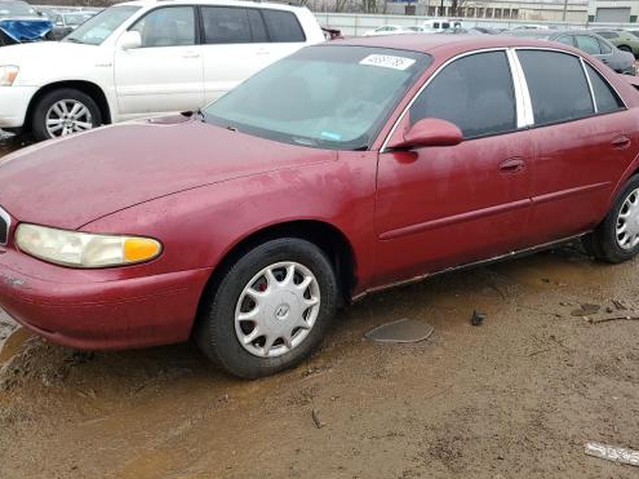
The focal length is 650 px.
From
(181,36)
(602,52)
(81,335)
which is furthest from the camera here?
(602,52)

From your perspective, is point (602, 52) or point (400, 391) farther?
point (602, 52)

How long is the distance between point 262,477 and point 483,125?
2293 mm

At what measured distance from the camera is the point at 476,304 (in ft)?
13.5

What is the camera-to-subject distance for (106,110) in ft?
24.8

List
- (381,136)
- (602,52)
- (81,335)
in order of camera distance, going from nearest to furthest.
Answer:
1. (81,335)
2. (381,136)
3. (602,52)

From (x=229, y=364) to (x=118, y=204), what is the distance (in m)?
0.89

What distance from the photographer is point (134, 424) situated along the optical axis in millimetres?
2854

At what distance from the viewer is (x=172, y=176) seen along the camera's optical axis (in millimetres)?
2923

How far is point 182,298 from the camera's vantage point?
9.14ft

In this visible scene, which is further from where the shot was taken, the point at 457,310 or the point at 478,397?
the point at 457,310

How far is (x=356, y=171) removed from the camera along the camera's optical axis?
3206 mm

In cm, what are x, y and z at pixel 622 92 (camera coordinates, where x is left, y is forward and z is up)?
(-213, 460, 103)

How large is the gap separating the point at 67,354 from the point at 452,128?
2268 millimetres

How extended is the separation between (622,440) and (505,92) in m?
2.06

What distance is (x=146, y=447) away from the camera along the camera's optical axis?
8.89 feet

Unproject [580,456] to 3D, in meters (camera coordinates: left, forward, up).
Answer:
(-1.07, 2.74, -0.89)

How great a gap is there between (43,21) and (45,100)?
47.7ft

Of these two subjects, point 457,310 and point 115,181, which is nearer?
point 115,181

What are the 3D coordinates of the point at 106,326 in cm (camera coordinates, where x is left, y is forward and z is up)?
(87, 268, -35)

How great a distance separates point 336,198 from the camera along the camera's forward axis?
123 inches

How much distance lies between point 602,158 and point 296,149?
2233mm

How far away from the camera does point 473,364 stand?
341cm
